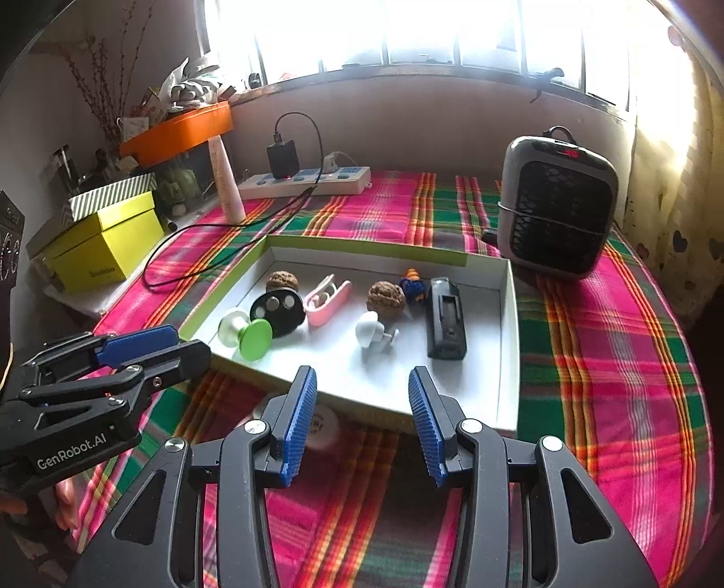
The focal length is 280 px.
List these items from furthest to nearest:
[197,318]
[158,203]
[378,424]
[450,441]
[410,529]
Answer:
1. [158,203]
2. [197,318]
3. [378,424]
4. [410,529]
5. [450,441]

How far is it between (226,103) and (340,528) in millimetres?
714

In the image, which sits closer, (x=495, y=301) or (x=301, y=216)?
(x=495, y=301)

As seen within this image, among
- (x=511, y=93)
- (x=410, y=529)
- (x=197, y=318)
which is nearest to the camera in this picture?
(x=410, y=529)

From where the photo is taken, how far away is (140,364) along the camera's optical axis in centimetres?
9.7

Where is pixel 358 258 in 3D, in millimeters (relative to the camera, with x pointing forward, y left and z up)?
(260, 2, 42)

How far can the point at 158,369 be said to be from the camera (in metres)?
0.10

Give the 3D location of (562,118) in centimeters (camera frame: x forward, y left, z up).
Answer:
(34.7, -40.1, 36.5)

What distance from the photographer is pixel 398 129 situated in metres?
0.47

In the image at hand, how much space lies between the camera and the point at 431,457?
7.7cm

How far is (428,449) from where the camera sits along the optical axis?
8.1cm

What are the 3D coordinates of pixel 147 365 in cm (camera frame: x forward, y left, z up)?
(10.1, 10.0, -2.9)

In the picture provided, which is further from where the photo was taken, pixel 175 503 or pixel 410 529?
pixel 410 529

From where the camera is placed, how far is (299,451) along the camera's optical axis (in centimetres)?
8.0

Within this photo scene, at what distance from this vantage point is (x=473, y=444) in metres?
0.07

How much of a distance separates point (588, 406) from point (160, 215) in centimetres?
74.2

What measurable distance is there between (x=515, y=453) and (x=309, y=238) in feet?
0.80

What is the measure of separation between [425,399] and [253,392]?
0.14 m

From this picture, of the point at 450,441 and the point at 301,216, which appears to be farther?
the point at 301,216

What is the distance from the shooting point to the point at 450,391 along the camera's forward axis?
6.74 inches

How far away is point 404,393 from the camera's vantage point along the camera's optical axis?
0.17 meters

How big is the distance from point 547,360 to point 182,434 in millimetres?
283

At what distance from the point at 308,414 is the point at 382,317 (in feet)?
0.43
